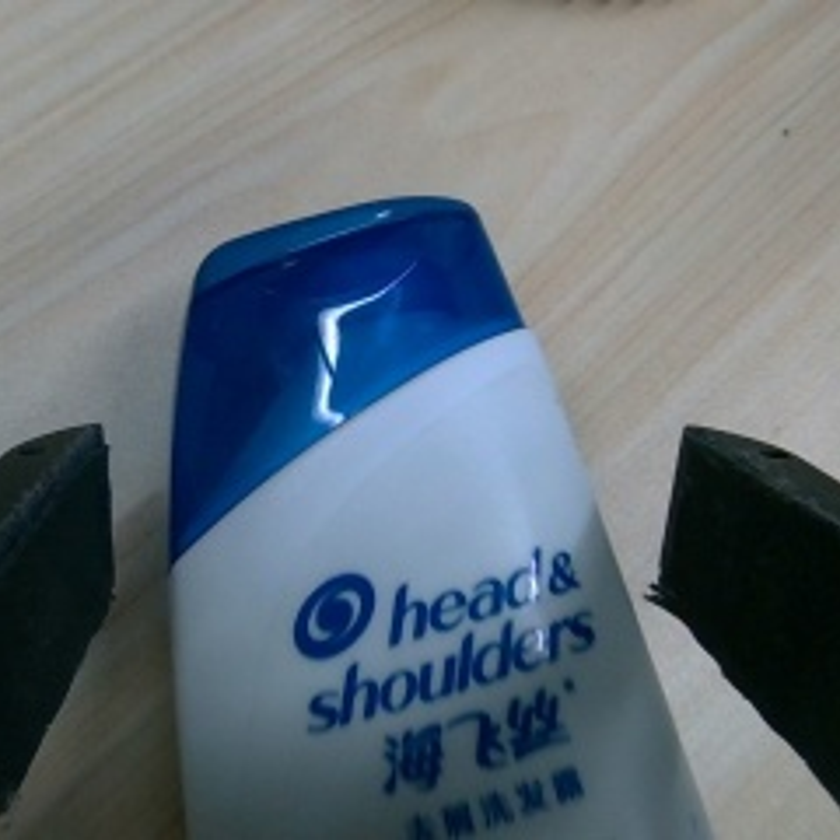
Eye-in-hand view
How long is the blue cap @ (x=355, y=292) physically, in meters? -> Roughly 0.05m
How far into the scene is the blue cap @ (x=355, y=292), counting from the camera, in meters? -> Roughly 0.09m
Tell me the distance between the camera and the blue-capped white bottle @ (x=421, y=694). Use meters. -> Roughly 0.08m
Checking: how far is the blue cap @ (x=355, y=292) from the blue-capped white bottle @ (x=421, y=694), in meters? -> Roughly 0.05m
